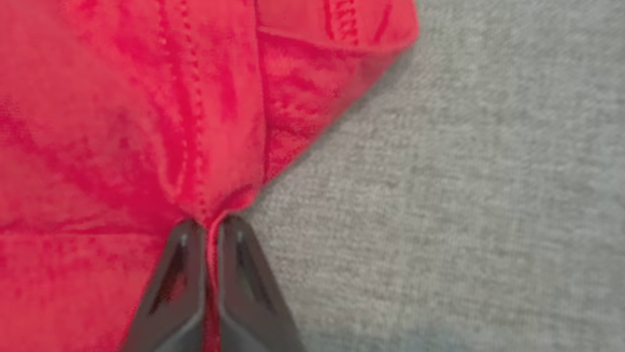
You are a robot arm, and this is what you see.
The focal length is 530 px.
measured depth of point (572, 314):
0.094 m
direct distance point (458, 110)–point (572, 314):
0.039 m
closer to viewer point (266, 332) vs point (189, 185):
Point (266, 332)
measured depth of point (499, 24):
0.112 m
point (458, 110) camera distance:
0.106 m
